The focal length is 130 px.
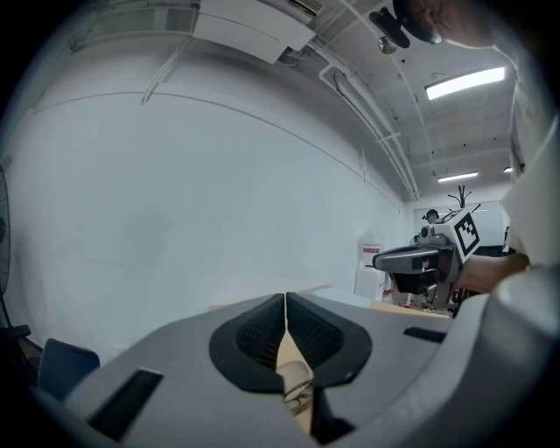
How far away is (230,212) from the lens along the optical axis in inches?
30.72

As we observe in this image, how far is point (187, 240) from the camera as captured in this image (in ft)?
2.094

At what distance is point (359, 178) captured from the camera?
68.55 inches

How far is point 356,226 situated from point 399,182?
4059 mm

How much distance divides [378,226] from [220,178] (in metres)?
2.465

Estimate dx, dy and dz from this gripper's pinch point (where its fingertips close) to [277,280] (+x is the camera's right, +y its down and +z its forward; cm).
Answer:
(-3.5, 35.2, 80.4)

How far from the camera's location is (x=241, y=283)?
30.51 inches

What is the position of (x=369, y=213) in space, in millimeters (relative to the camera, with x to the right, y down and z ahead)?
(1380, -184, 1838)

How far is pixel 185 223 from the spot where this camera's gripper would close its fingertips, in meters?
0.756

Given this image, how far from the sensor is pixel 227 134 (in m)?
0.786

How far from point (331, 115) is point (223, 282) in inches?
94.02

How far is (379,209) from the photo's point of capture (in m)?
2.103

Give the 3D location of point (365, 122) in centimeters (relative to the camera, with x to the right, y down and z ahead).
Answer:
(116.4, -141.9, 137.6)

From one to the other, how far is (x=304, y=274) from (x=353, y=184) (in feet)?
4.506

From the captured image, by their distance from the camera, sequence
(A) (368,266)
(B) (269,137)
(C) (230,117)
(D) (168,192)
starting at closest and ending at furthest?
(D) (168,192) → (C) (230,117) → (B) (269,137) → (A) (368,266)

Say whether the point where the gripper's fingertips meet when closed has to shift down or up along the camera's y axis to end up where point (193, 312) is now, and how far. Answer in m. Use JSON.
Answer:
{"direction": "down", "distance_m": 0.464}

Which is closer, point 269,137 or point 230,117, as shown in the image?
point 230,117

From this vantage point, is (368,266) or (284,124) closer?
(284,124)

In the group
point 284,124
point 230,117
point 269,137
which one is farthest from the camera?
point 284,124

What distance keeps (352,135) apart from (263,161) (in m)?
1.926

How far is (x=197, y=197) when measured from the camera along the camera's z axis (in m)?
0.678

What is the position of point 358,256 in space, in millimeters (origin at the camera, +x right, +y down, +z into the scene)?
(999, 418, 1551)

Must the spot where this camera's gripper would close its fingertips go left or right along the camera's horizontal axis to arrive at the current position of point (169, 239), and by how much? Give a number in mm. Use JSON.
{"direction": "left", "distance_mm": 613}

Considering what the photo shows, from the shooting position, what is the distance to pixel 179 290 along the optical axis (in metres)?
0.583

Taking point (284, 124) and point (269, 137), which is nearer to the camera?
point (269, 137)

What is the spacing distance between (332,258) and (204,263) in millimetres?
1119

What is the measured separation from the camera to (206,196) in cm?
70.9
